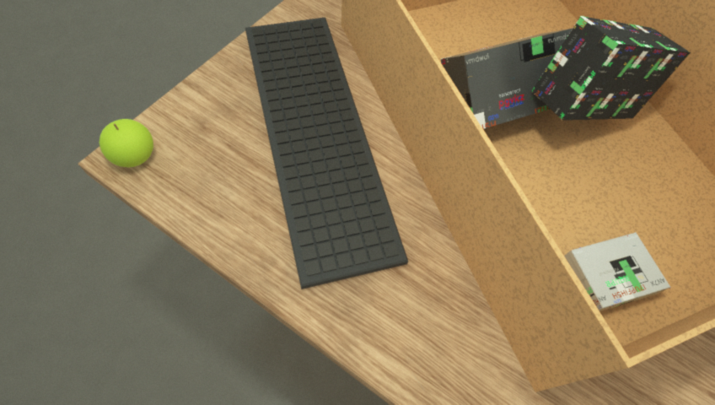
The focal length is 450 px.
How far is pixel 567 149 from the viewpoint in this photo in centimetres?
63.8

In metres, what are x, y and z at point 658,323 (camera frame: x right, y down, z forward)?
(0.353, 0.142, 0.524)

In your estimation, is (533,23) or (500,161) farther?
(533,23)

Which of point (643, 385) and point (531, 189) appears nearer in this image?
point (643, 385)

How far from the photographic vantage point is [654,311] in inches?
20.87

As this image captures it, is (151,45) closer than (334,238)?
No

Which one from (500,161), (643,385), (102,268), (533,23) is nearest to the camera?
(500,161)

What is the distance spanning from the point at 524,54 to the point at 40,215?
1.27 meters

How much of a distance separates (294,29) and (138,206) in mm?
358

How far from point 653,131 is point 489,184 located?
0.39 metres

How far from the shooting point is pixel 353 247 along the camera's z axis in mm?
531

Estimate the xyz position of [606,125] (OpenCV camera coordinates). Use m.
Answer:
(0.370, -0.115, 0.665)

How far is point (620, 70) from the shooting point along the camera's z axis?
0.53 meters

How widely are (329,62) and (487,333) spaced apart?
43.8 cm

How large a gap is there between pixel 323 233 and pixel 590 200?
36.1 centimetres

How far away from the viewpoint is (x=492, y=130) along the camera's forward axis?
0.65m

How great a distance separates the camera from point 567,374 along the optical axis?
41.3cm

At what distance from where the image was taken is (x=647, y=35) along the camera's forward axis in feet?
1.83

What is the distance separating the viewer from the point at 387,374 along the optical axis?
481mm

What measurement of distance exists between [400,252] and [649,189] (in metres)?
0.37

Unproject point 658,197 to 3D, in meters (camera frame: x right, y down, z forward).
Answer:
(0.411, -0.007, 0.609)

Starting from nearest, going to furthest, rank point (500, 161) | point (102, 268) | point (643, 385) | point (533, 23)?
point (500, 161) < point (643, 385) < point (533, 23) < point (102, 268)

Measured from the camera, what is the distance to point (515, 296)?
46.0 centimetres
